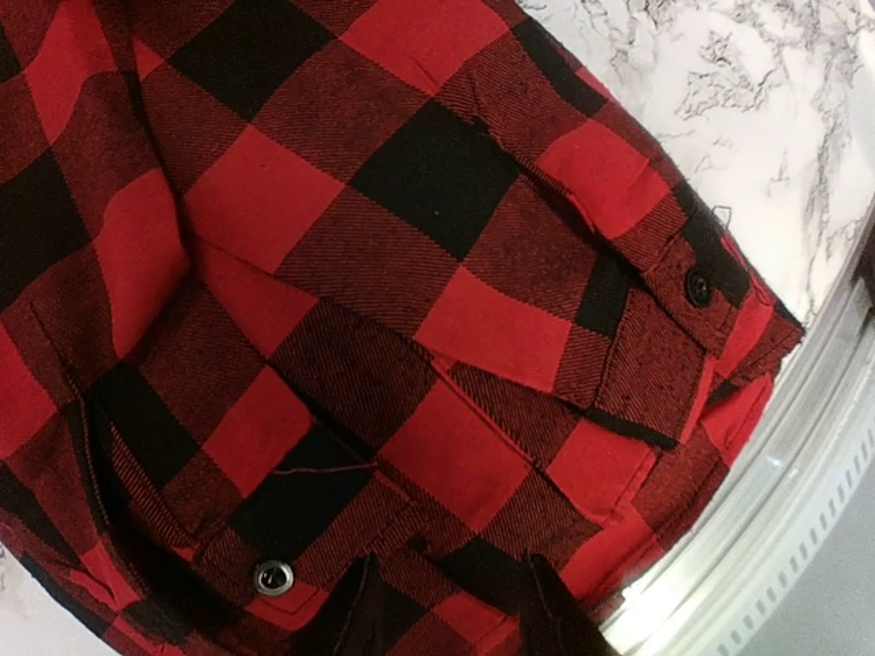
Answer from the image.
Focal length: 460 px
* **the shirt at pixel (362, 287) target offset from the jaw tips (cm):** left 2.2, up 5.0 and forward 4.8
